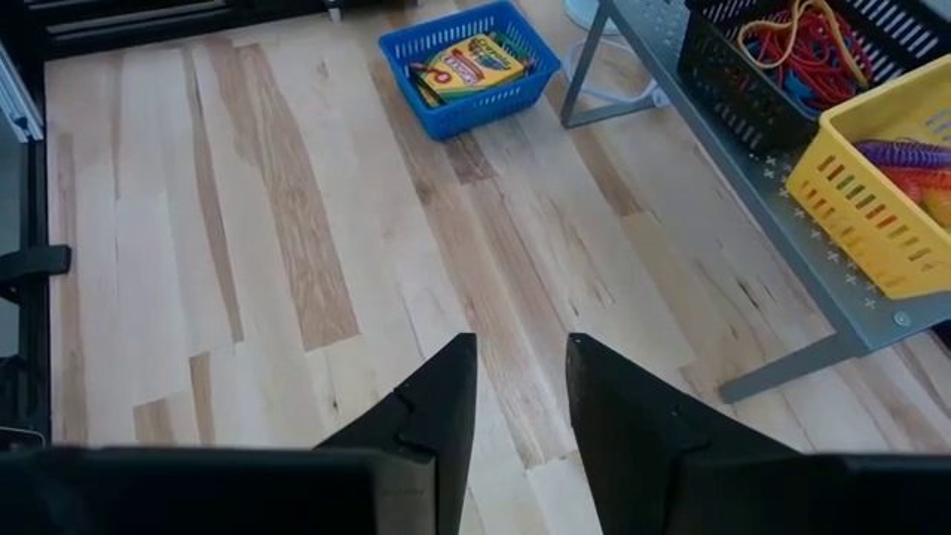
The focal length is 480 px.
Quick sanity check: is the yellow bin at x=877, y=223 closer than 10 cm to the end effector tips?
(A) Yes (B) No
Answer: B
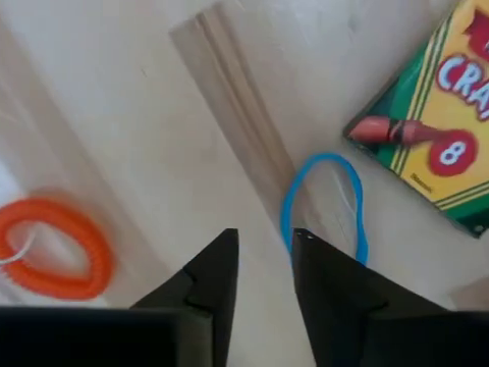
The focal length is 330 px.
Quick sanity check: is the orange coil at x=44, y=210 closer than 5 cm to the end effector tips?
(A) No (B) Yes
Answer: A
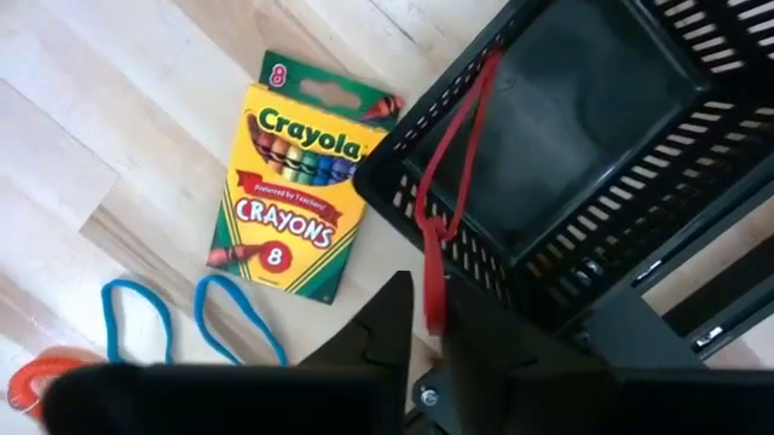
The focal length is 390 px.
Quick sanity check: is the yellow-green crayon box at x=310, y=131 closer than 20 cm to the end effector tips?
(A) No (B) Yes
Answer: B
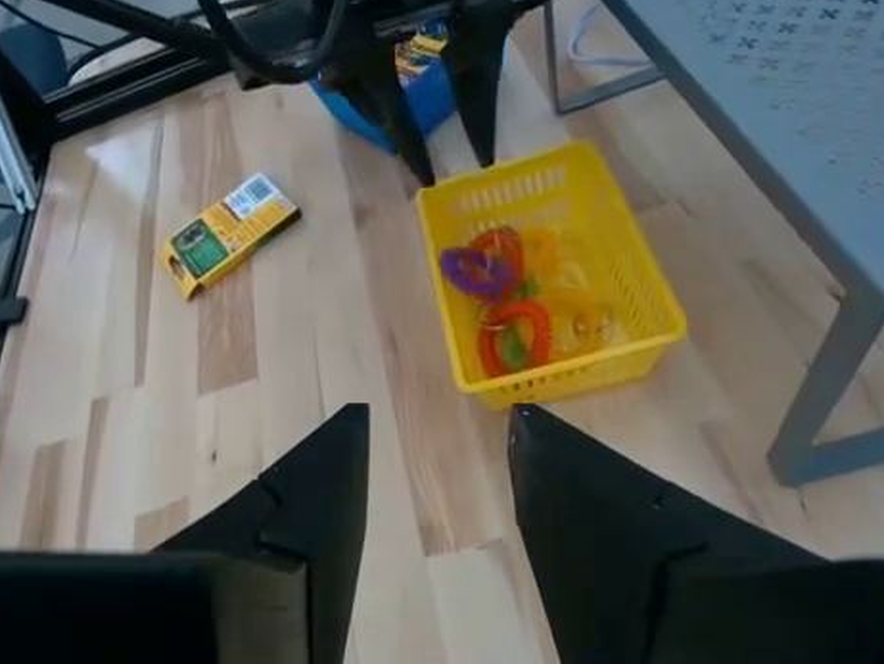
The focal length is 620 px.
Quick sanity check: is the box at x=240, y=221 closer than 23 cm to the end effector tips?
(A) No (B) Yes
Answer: A
